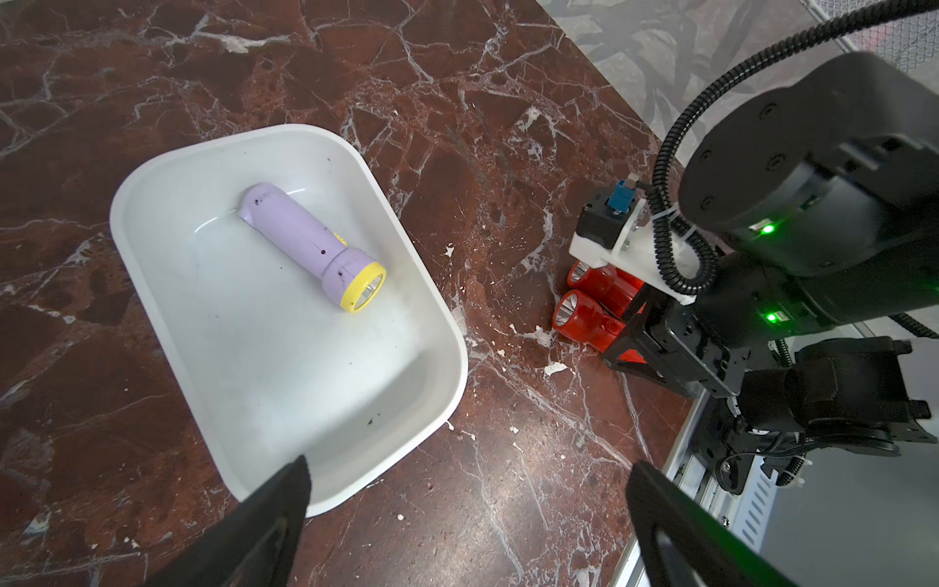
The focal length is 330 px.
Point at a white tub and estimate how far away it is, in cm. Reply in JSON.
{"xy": [255, 355], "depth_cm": 25.9}
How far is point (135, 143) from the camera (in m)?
0.28
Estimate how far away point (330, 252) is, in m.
0.26
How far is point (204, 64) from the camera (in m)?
0.32
